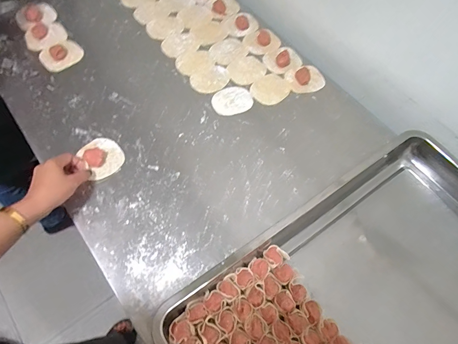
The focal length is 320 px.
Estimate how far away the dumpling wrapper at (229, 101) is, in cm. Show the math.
Opposite edges: (210, 101), (253, 101)
True span: about 9.2 cm
Apparent span = 253 - 210 = 43 px
Distance from the camera = focal length * true span / apparent span = 320 * 9.2 / 43 = 68.5 cm
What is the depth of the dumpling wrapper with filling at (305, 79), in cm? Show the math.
Opposite edges: (284, 78), (325, 79)
True span: about 9.1 cm
Apparent span = sqrt((325 - 284)^2 + (79 - 78)^2) = 41 px
Distance from the camera = focal length * true span / apparent span = 320 * 9.1 / 41 = 71.0 cm
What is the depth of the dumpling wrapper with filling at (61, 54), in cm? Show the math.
Opposite edges: (42, 65), (80, 46)
True span: about 9.4 cm
Apparent span = sqrt((80 - 42)^2 + (65 - 46)^2) = 42 px
Distance from the camera = focal length * true span / apparent span = 320 * 9.4 / 42 = 71.6 cm
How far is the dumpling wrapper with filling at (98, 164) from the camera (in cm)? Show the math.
Opposite edges: (90, 178), (125, 157)
True span: about 7.5 cm
Apparent span = sqrt((125 - 90)^2 + (178 - 157)^2) = 41 px
Distance from the camera = focal length * true span / apparent span = 320 * 7.5 / 41 = 58.5 cm
